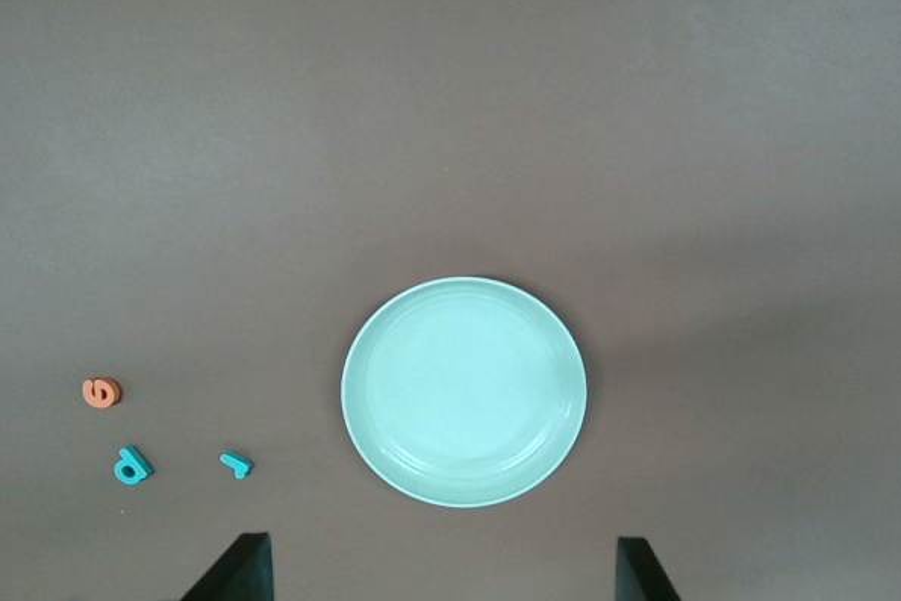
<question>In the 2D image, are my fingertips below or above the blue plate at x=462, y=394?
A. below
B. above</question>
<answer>A</answer>
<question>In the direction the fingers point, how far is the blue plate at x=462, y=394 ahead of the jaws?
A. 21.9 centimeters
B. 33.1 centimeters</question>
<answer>B</answer>
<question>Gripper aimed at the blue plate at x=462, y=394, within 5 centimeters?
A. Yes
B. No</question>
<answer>A</answer>
